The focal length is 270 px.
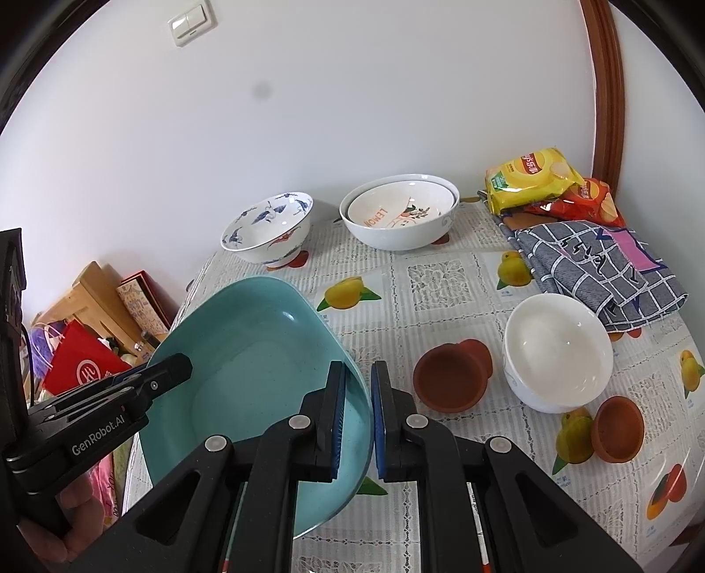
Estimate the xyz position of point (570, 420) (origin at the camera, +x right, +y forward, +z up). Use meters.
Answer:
(0.214, 0.191, -0.121)

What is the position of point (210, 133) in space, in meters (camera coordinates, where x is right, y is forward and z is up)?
(-0.294, 0.407, 0.334)

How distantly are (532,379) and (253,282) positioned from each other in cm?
26.4

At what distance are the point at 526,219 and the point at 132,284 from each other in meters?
1.01

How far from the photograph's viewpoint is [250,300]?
15.5cm

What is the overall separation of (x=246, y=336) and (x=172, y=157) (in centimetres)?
54.7

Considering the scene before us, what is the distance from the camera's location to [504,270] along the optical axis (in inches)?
13.44

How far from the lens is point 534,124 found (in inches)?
14.98

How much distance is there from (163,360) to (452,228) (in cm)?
44.4

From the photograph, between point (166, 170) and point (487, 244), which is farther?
point (166, 170)

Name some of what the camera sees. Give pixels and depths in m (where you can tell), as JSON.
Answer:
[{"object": "checked cloth", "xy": [595, 269]}, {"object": "plain white bowl", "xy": [558, 353], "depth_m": 0.229}]

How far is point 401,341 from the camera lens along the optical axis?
0.31 m

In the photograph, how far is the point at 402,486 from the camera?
0.663 ft

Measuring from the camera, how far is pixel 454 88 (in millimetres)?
359

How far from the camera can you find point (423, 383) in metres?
0.25

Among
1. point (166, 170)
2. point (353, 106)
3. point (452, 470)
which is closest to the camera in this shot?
point (452, 470)

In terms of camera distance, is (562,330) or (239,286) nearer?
(239,286)

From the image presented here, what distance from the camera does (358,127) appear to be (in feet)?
1.40
